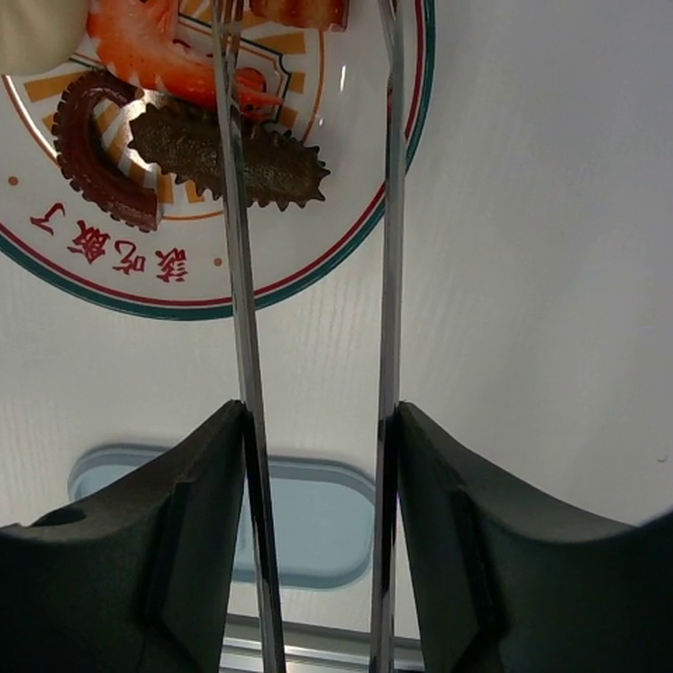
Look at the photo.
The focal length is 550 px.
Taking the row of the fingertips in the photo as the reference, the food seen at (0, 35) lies above it.
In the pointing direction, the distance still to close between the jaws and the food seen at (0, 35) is 106 mm.
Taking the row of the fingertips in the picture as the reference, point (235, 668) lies below it.
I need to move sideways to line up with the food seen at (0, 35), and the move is 102 mm to the left.
